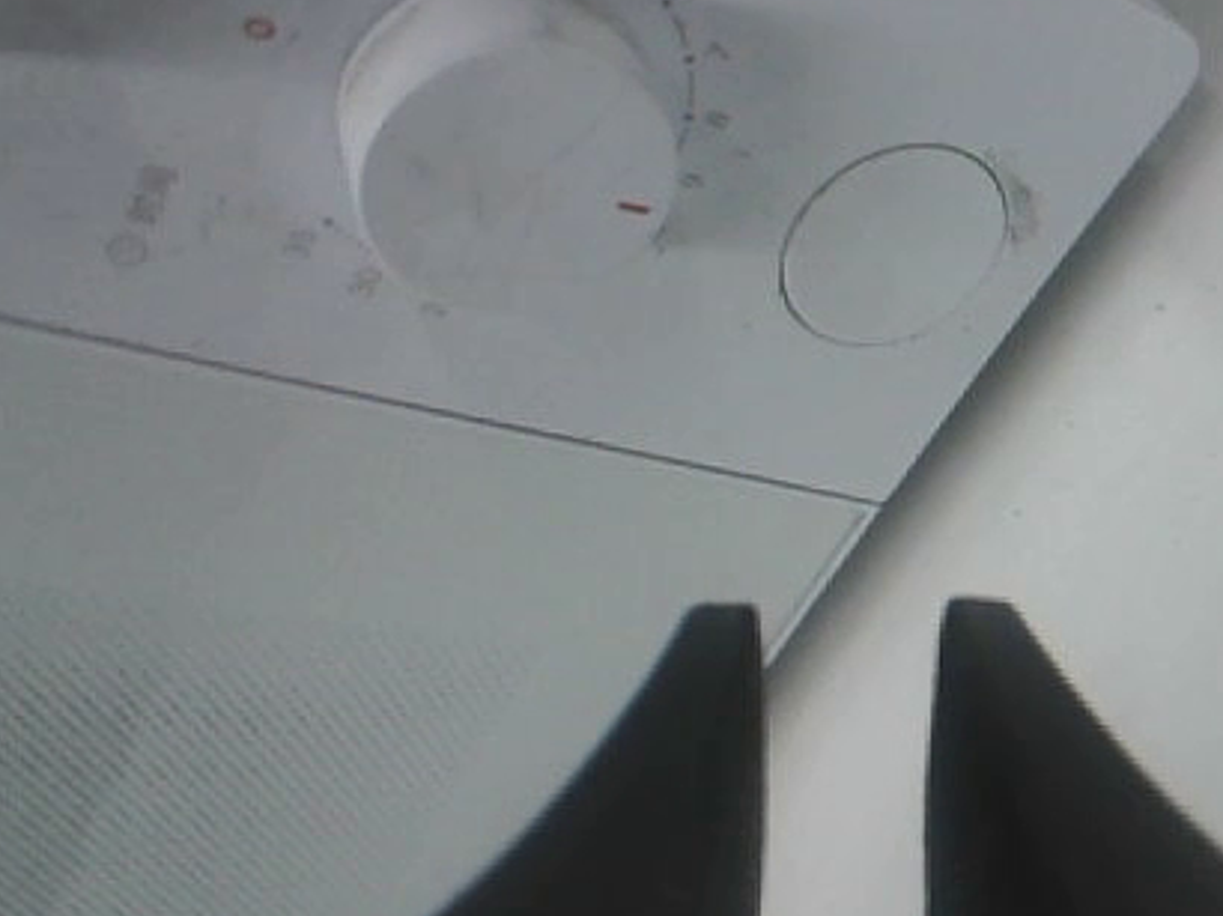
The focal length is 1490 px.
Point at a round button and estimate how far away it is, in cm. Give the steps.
Location: (899, 246)
Opposite edges: (818, 335), (967, 152)
Size in the image = sqrt((967 - 818)^2 + (335 - 152)^2) = 236 px
True size ≈ 3.6 cm
Distance = focal length * true size / size in the image = 1490 * 3.6 / 236 = 22.7 cm
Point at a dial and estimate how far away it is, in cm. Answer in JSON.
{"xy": [514, 147], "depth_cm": 17.0}
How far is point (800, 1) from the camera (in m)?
0.189
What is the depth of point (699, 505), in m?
0.240
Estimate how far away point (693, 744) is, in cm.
9.3
